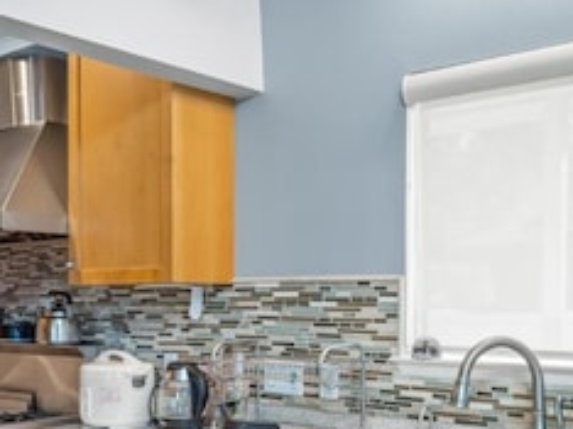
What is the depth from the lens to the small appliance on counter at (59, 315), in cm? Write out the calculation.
Opposite edges: (58, 290), (58, 347)
Actual span parallel to the image plane ≈ 23.5 cm
Apparent span = 347 − 290 = 57 px
Focal length ≈ 800 px
Depth = focal length × actual span / apparent span = 800 × 23.5 / 57 = 329.8 cm
